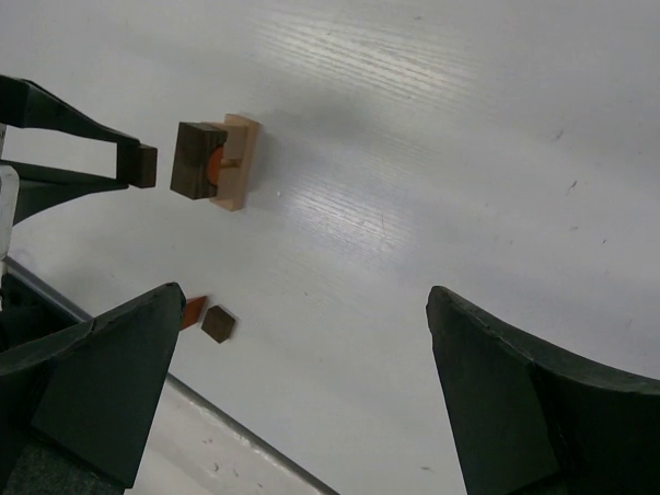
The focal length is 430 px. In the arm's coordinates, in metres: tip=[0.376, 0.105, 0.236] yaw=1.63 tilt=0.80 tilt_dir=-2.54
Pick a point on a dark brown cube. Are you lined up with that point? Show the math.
Dark brown cube: at (218, 322)
Spot straight below the gripper: (446, 213)
Error right in the image ≈ -0.232 m
Error up in the image ≈ -0.134 m
Image right, in the arm's axes = (cos(yaw), sin(yaw)) = (cos(1.63), sin(1.63)) = (-0.059, 0.998)
Image up, in the arm's axes = (-sin(yaw), cos(yaw)) = (-0.998, -0.059)
Move = error right × image right + error up × image up = -0.232 × (-0.059, 0.998) + (-0.134) × (-0.998, -0.059) = (0.147, -0.224) m
Goal = tip + move = (0.376, 0.105) + (0.147, -0.224) = (0.523, -0.119) m
Length of the move = √(0.147² + (-0.224)²) = 0.268 m
Lined up (within 0.02 m)? 0.268 ≥ 0.02, so no
